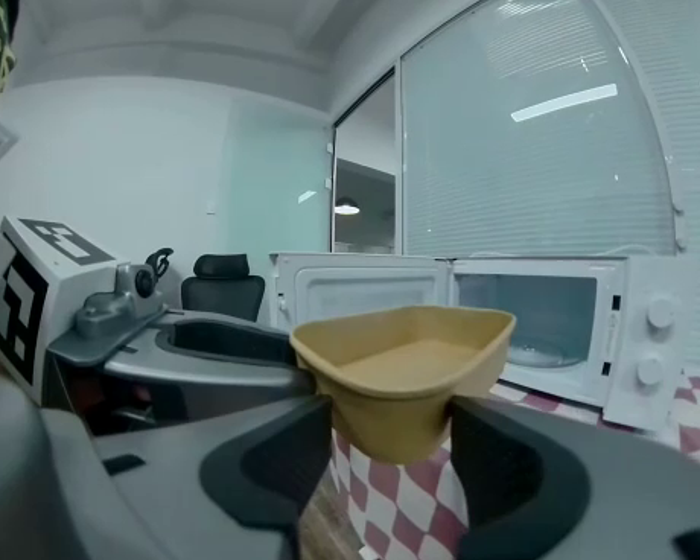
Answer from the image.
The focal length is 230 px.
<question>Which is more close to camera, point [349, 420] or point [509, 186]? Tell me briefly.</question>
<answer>point [349, 420]</answer>
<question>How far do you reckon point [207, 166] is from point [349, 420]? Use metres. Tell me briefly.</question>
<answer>Roughly 1.896m.</answer>
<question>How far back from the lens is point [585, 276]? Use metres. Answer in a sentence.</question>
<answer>I'd estimate 0.230m.</answer>
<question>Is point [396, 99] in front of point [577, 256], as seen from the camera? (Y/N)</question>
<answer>N.</answer>
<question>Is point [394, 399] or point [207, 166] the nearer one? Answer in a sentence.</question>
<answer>Point [394, 399] is the nearer one.</answer>
